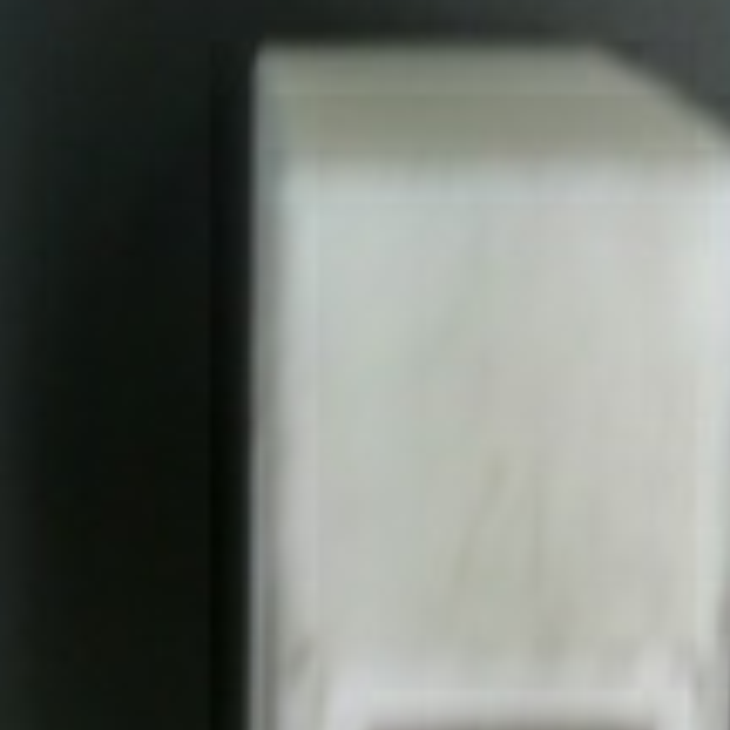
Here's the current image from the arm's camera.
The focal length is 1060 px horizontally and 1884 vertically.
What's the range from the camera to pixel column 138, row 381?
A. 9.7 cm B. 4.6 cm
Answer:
A.
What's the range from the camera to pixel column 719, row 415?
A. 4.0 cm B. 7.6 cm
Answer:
B.
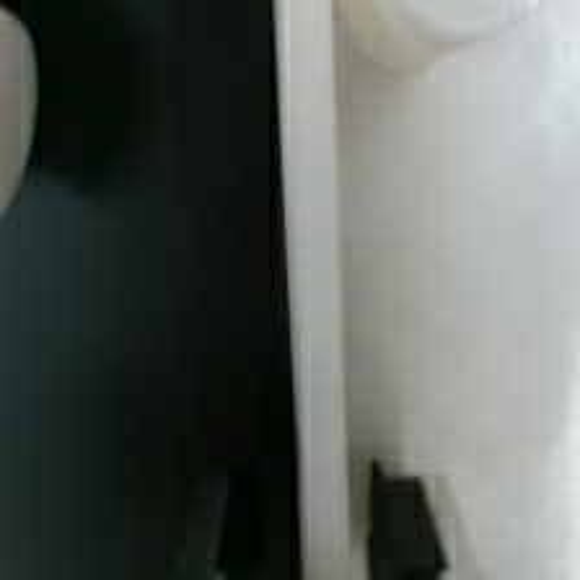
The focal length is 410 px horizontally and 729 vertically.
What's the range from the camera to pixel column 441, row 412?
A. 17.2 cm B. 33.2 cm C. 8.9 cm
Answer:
C.
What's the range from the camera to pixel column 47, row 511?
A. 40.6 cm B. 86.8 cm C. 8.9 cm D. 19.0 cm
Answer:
C.
